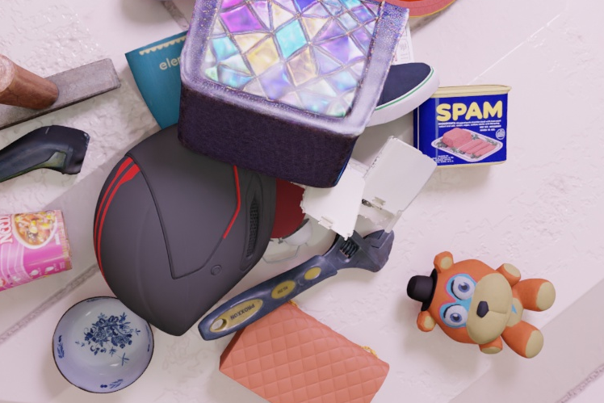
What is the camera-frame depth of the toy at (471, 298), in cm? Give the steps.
Opposite edges: (413, 276), (545, 310)
True span across the view ≈ 16.5 cm
Span in the image = √((545 − 413)² + (310 − 276)²) = 136 px
Focal length ≈ 740 px
Depth = focal length × true span ÷ span in the image = 740 × 16.5 ÷ 136 = 89.8 cm
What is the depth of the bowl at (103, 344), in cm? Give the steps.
Opposite edges: (52, 344), (154, 344)
True span across the view ≈ 11.9 cm
Span in the image = 154 − 52 = 102 px
Depth = focal length × true span ÷ span in the image = 740 × 11.9 ÷ 102 = 86.3 cm
